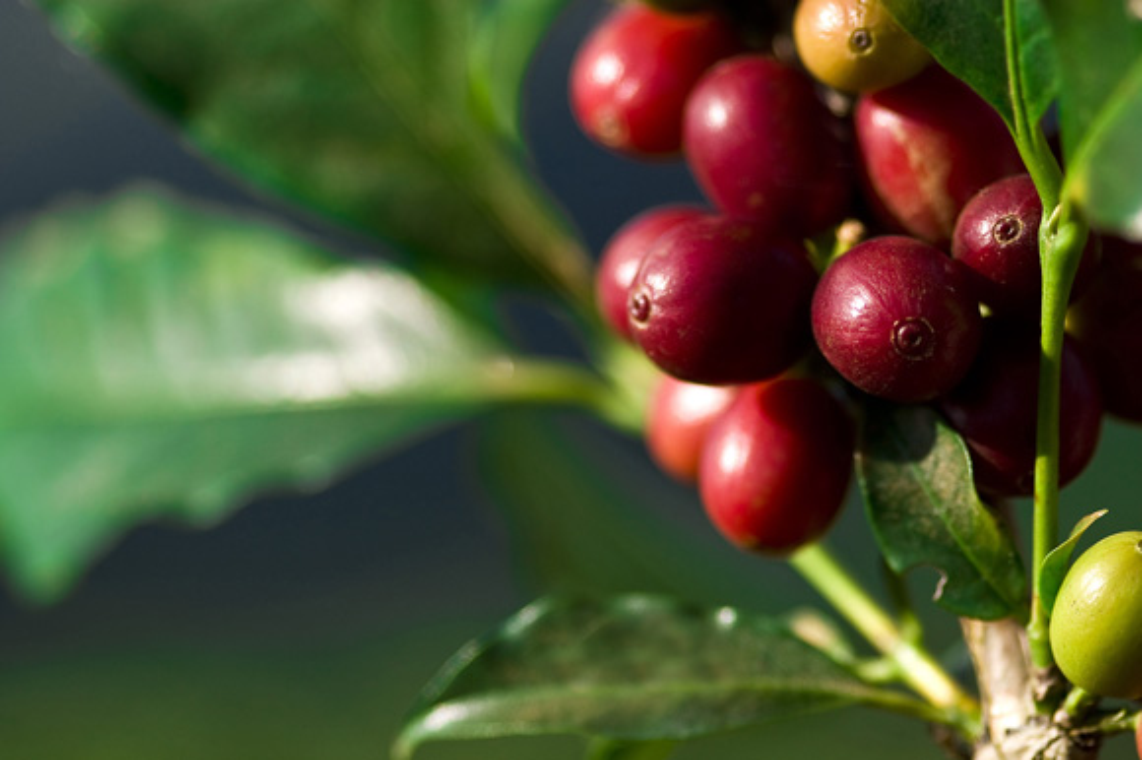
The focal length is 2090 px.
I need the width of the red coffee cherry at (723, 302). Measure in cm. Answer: My estimate is 1.4 centimetres.
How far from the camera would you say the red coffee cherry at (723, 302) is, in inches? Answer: The camera is 6.7 inches from the red coffee cherry at (723, 302).
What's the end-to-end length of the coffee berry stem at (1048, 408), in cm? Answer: 4.0 centimetres end to end.
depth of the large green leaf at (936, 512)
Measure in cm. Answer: Looks like 17.6 centimetres.
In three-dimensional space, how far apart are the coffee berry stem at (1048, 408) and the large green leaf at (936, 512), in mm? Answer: 15 millimetres or so.
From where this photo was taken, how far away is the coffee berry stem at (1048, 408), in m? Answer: Estimated at 0.166 metres.
